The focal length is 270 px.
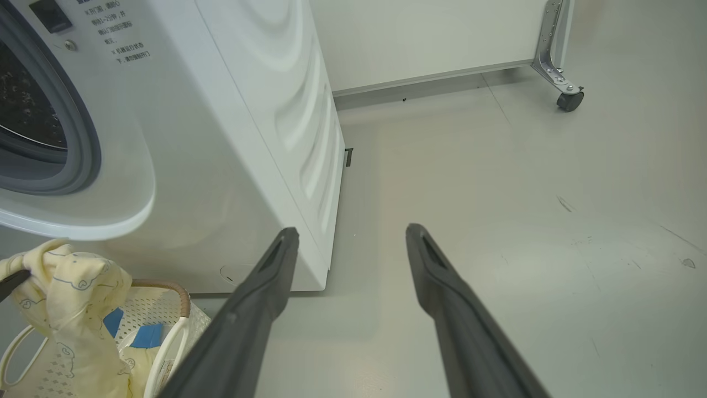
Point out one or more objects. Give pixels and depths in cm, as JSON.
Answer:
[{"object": "clothes", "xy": [65, 298], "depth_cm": 29.5}, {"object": "caster wheel", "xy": [569, 99], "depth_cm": 69.5}]

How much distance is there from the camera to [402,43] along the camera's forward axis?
0.757 metres

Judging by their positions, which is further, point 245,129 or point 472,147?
point 472,147

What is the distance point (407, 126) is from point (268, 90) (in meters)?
0.559

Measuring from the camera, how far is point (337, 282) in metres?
0.509

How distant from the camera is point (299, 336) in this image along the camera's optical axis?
45.6 cm

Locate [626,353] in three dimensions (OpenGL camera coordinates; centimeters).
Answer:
(38.1, -21.5, -35.3)

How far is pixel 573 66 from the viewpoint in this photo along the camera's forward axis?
863mm

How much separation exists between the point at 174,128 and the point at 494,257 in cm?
51.2

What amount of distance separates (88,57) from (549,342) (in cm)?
62.2

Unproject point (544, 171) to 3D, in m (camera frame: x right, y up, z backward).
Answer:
(0.431, 0.061, -0.597)

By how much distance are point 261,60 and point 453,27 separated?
2.127 ft

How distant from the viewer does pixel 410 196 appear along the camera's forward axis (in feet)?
2.035

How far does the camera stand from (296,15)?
44.2cm

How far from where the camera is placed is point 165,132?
0.242m

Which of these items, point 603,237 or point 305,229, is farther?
point 603,237

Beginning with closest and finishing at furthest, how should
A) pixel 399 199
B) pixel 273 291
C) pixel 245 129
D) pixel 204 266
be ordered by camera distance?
1. pixel 273 291
2. pixel 245 129
3. pixel 204 266
4. pixel 399 199

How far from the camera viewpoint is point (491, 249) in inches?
19.61
